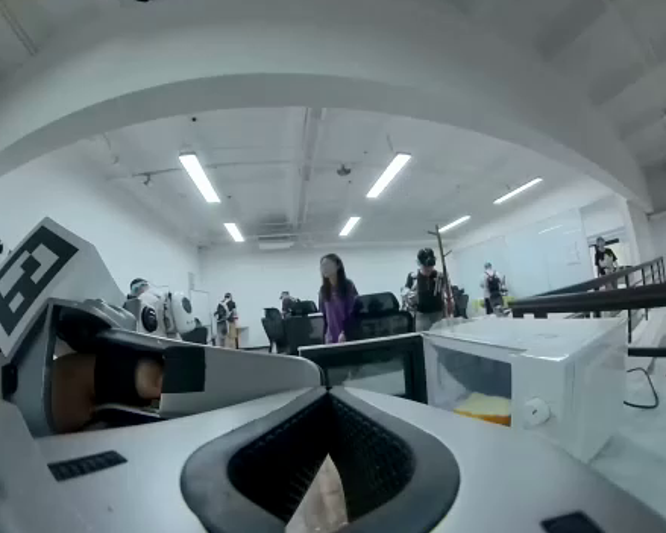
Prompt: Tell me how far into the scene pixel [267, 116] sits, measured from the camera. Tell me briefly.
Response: 239.5 cm or so.

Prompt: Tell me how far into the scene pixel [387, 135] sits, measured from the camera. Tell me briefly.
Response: 289.0 cm or so.

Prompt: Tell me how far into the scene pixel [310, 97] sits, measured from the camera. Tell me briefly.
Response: 99.5 cm or so.

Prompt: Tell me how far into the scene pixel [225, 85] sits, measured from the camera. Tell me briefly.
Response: 84.7 cm or so.

